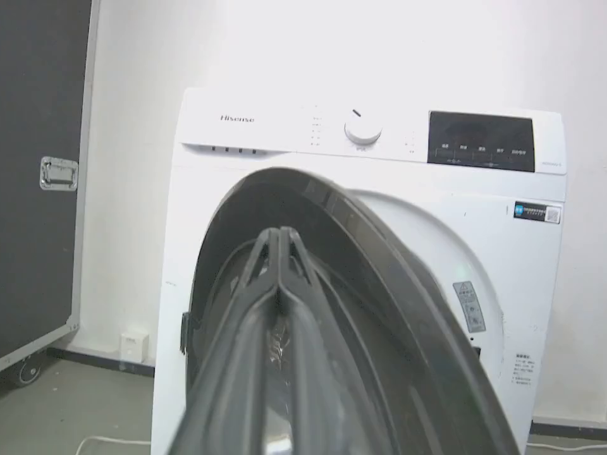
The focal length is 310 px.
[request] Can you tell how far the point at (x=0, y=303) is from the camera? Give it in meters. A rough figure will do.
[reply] It's about 0.80 meters away.
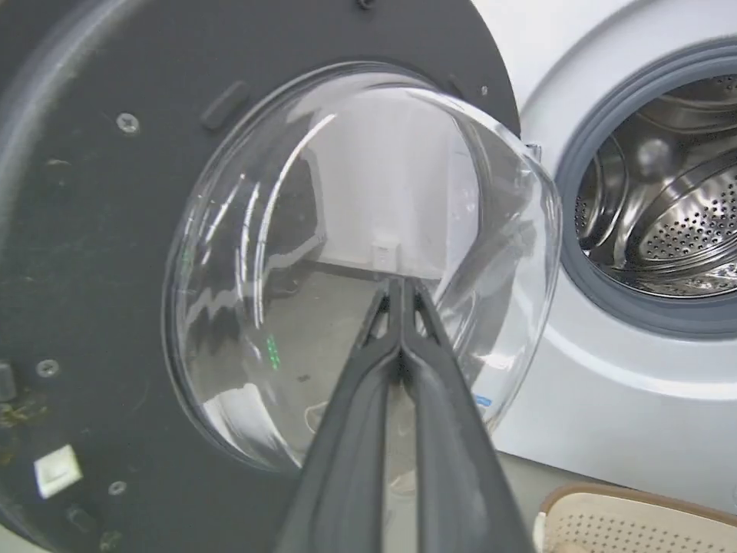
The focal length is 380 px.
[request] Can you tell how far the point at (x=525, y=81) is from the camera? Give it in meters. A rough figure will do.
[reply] It's about 0.38 meters away.
